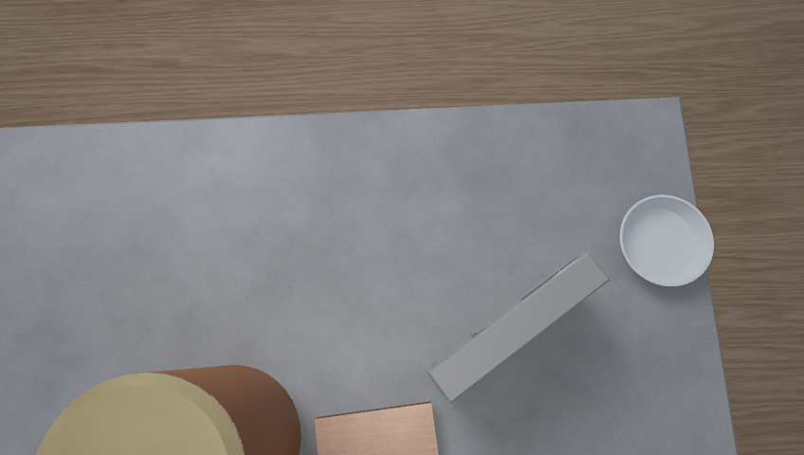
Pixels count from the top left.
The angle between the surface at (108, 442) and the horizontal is 0°.
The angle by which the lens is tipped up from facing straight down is 12°.
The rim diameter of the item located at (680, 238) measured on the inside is 5 centimeters.
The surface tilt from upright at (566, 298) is 90°.
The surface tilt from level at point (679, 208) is 66°.
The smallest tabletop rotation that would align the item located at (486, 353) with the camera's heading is 56°.
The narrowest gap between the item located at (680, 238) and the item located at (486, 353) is 3 centimeters.
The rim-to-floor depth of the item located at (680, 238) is 1 centimeter.
